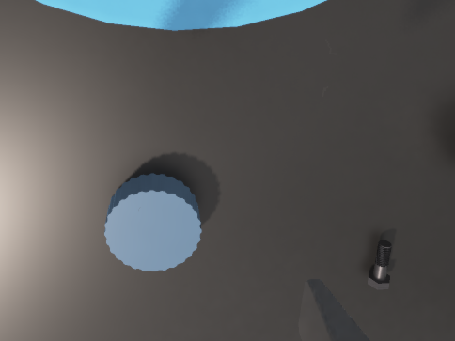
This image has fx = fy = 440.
1. Tell the distance of the fingers tips to the spot at (54, 11). Report lengths in meters.
0.111 m
2. Looking down the gripper's axis, how far ahead of the tips is the bolt (meters)?
0.078 m
3. In which direction and by how much should the end effector translate sideways to align with the bolt (meters)?
0.104 m to the right
